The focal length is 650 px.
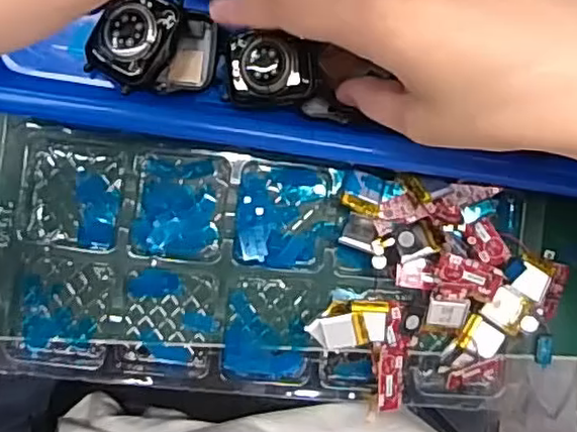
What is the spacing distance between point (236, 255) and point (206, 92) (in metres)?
0.079

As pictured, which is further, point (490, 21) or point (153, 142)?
point (153, 142)

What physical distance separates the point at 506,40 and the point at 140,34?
0.151 m

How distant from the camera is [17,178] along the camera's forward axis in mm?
301

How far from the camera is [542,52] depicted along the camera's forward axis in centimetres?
20.4

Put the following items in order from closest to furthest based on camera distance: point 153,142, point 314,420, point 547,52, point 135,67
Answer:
point 547,52 → point 135,67 → point 153,142 → point 314,420

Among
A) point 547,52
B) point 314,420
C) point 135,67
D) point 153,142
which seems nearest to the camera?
point 547,52

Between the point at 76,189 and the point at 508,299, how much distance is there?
0.710 feet

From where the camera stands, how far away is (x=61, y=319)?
31.2 cm

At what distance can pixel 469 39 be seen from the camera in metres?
0.208

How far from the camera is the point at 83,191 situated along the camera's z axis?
0.309m

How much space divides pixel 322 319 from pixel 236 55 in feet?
0.426

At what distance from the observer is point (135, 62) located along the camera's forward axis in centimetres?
27.5

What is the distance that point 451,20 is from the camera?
209mm

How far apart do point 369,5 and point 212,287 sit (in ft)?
0.524

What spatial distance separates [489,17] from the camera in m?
0.208

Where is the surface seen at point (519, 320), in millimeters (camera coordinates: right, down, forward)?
(113, 51, 317)

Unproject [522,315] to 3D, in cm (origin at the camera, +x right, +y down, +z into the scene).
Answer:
(11.5, 4.9, 31.8)

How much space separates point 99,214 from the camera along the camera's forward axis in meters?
0.309

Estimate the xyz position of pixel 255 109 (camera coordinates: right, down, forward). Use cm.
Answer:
(-1.6, -4.9, 29.8)

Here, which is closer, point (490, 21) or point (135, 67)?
point (490, 21)

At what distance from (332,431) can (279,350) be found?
79 mm
